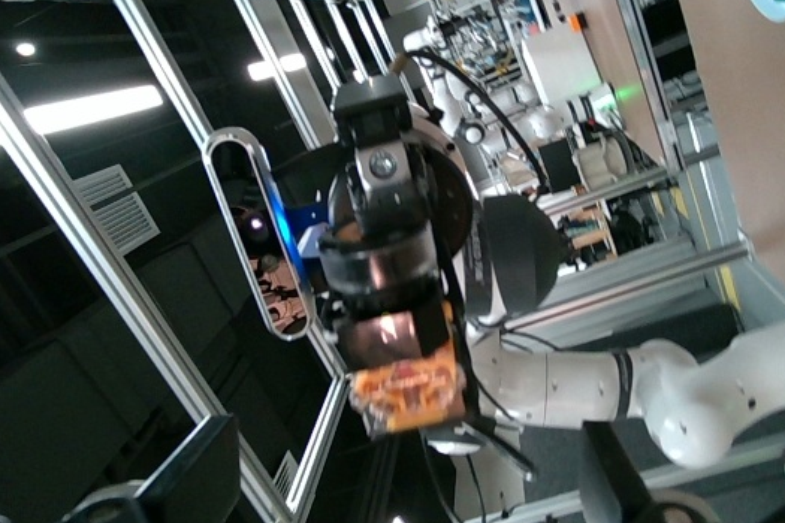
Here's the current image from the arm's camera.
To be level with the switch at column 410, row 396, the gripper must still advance 1.6 centimetres.
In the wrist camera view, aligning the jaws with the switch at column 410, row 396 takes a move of 0.2 centimetres left and 0.4 centimetres up.
